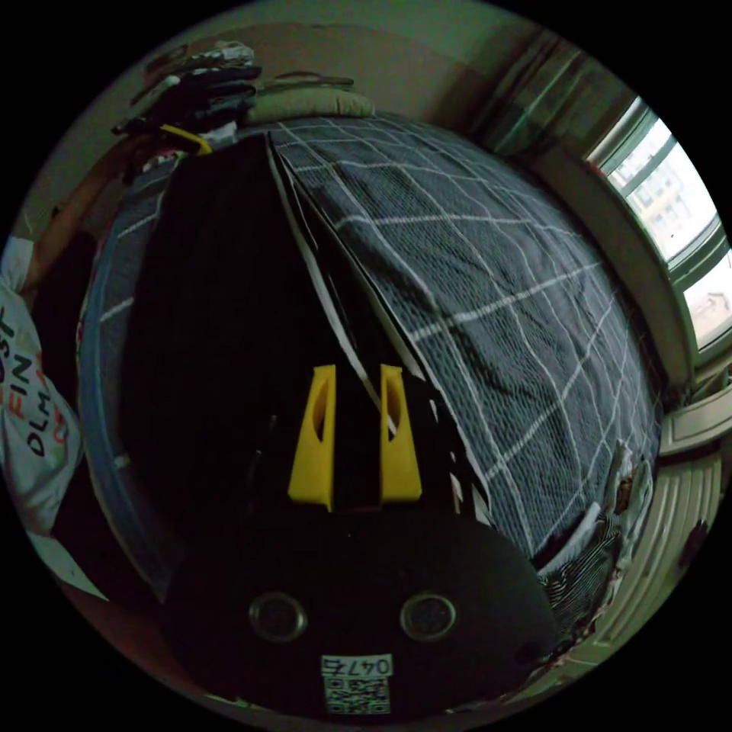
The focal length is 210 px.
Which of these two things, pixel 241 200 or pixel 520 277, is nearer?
pixel 241 200

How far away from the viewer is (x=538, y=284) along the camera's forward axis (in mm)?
381

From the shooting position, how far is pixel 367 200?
329mm

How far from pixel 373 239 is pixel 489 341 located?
9.28 inches

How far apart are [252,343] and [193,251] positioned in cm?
20.3

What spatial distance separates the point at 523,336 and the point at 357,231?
33.3 cm

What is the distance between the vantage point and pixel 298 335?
0.235 m

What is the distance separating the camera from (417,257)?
12.08 inches

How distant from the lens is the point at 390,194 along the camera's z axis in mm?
350

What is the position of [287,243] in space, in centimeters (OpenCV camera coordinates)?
(-10.9, -18.1, 26.5)

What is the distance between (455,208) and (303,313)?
43.9 centimetres

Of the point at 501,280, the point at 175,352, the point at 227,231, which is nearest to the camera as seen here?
the point at 175,352

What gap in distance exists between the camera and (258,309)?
233mm

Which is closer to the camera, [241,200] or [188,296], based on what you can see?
[188,296]

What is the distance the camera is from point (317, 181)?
32.8 cm

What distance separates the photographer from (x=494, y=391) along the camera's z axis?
10.71 inches

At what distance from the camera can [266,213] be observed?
27.8cm

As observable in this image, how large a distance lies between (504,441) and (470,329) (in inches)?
6.58

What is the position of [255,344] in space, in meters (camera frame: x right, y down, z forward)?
(-0.121, -0.030, 0.222)

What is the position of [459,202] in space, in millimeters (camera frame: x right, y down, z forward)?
(235, -411, 401)

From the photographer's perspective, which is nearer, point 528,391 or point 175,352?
point 175,352

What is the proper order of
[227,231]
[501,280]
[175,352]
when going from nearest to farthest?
1. [175,352]
2. [227,231]
3. [501,280]

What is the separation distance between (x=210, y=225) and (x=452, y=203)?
0.506 metres
